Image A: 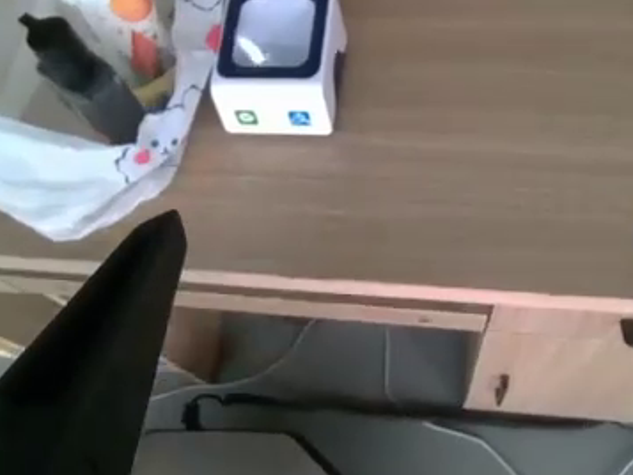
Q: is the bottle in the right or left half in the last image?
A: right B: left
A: B
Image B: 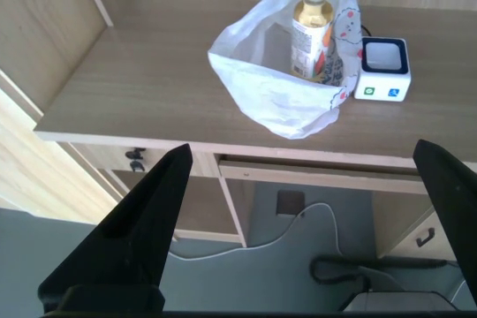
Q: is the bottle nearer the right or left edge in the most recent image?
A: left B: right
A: B
